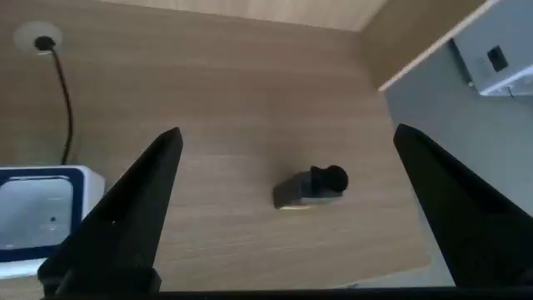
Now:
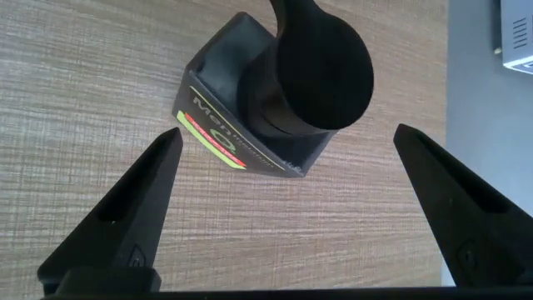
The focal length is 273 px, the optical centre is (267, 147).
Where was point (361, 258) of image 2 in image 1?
[378, 255]
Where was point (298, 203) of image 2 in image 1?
[336, 230]
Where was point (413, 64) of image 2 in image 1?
[378, 143]
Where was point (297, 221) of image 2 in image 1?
[338, 239]
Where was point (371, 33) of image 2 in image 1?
[350, 135]
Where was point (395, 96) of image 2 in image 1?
[372, 163]
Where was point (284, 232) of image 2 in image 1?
[332, 246]
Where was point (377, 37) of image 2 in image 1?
[354, 136]
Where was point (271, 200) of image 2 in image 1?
[322, 230]
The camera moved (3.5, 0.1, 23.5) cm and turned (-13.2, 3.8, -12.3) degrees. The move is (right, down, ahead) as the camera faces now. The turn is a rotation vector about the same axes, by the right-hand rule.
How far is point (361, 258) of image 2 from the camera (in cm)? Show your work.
In image 1: (378, 255)
Lens distortion: small
With the camera's turn undone = (378, 255) rotated by (13.2, -3.8, 12.3) degrees = (334, 203)
Parallax in y = 203 - 258 = -55 px
Pixels from centre = 203 - 147 = 56 px
Depth = (focal length · move down - pixels from centre · move ahead) / parallax = (273 · 0.1 - 56 · 23.5) / (-55) = (27.3 - 1316) / (-55) = -1288.7 / (-55) = 23.4 cm
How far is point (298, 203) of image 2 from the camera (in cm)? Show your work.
In image 1: (336, 230)
Lens distortion: small
With the camera's turn undone = (336, 230) rotated by (13.2, -3.8, 12.3) degrees = (303, 175)
Parallax in y = 175 - 203 = -28 px
Pixels from centre = 175 - 147 = 28 px
Depth = (focal length · move down - pixels from centre · move ahead) / parallax = (273 · 0.1 - 28 · 23.5) / (-28) = (27.3 - 658) / (-28) = -630.7 / (-28) = 22.5 cm
